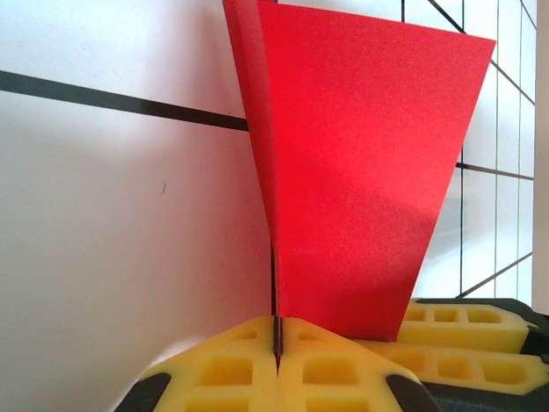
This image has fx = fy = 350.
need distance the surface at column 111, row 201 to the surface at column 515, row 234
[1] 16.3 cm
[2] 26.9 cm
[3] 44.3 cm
3
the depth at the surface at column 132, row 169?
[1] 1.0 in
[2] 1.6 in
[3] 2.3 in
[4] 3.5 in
4
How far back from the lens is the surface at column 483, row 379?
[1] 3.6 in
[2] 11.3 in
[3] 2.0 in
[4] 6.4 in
1
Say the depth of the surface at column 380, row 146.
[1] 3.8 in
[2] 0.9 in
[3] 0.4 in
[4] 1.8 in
1
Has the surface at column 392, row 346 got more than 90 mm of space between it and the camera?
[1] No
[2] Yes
2
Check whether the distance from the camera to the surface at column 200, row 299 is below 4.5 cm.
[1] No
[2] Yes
1
